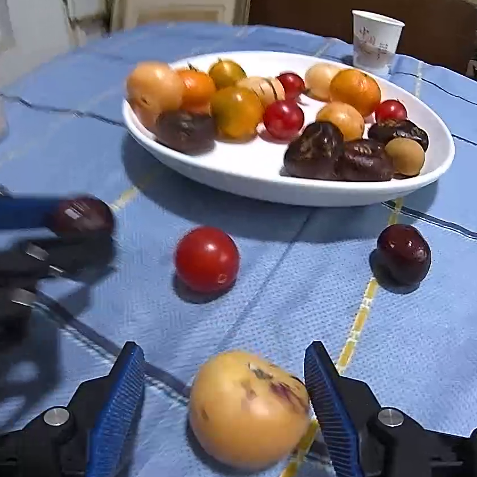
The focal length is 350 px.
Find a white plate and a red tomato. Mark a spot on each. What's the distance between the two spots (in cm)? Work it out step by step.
White plate: pixel (256, 179), depth: about 16.4 cm
Red tomato: pixel (205, 253), depth: about 15.3 cm
Gap in the image plane: about 4.3 cm
Depth gap = 16.4 - 15.3 = 1.1 cm
Straight-line distance = sqrt(gap in the image plane^2 + depth gap^2) = sqrt(4.3^2 + 1.1^2) = 4.4 cm
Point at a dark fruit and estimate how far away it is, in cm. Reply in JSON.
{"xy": [404, 253], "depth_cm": 15.7}
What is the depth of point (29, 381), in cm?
13.6
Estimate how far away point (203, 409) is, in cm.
10.1
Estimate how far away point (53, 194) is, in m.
0.226
